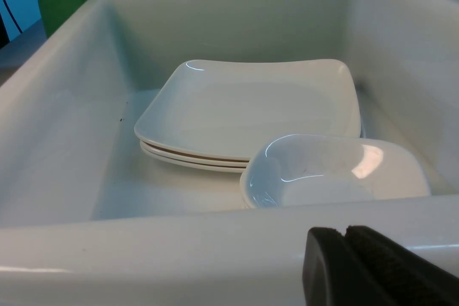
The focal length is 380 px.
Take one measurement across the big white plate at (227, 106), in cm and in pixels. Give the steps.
Real size ≈ 24.8 cm
Opposite edges: (145, 110), (358, 110)
Size in the image = 358 - 145 = 213 px
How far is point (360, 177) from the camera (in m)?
0.314
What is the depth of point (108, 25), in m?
0.545
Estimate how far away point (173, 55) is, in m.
0.593
